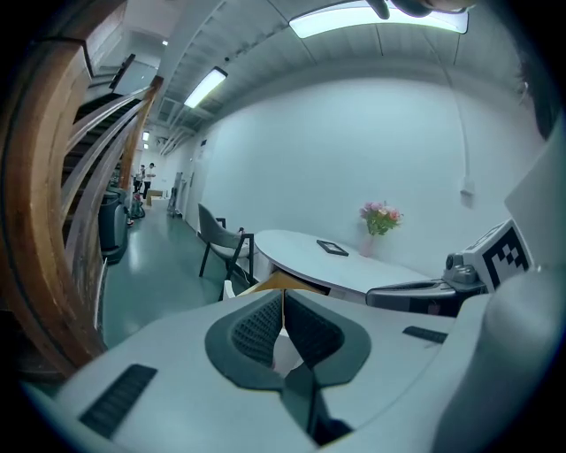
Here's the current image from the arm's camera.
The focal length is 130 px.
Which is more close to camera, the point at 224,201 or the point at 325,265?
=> The nearer one is the point at 325,265.
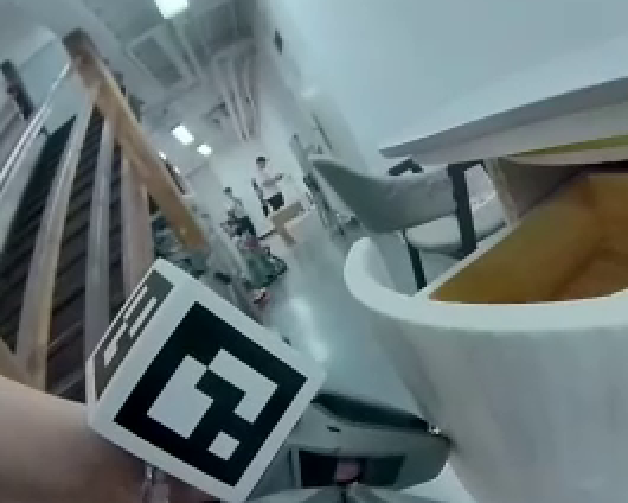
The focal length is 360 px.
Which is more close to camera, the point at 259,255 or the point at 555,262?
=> The nearer one is the point at 555,262.
